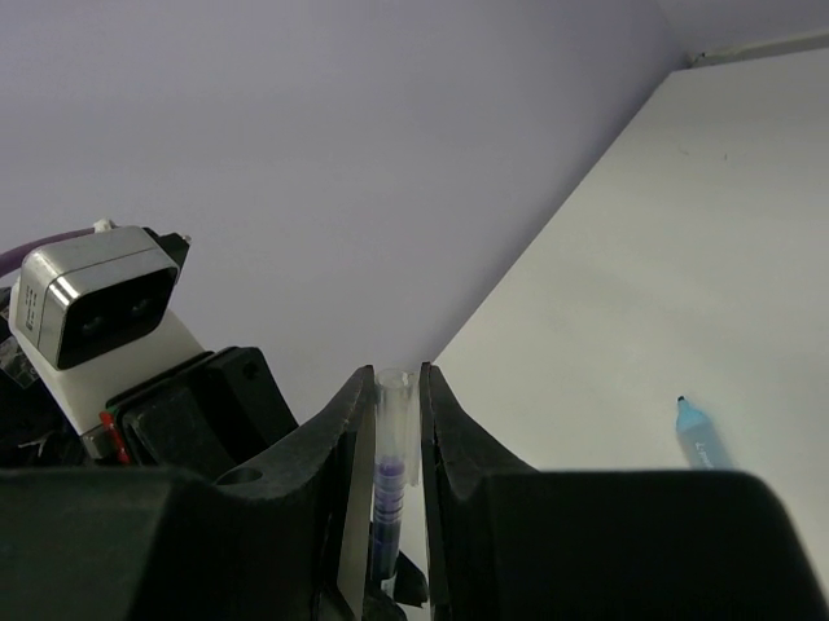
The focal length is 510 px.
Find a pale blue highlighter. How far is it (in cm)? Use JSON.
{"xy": [697, 436], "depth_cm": 34.3}
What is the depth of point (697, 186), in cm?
49.9
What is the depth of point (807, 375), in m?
0.327
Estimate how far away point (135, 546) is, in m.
0.031
